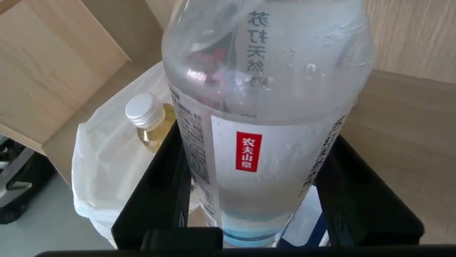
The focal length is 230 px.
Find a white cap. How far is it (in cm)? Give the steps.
Pixel: (144, 111)
Edge pixels: (133, 123), (158, 98)
Span in the image = √((158 − 133)² + (123 − 98)²) = 35 px
Physical span ≈ 3.9 cm
Distance = focal length × physical span ÷ span in the image = 230 × 3.9 ÷ 35 = 25.6 cm
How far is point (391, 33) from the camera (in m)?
0.343
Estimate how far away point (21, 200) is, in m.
1.475
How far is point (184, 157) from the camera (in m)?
0.097
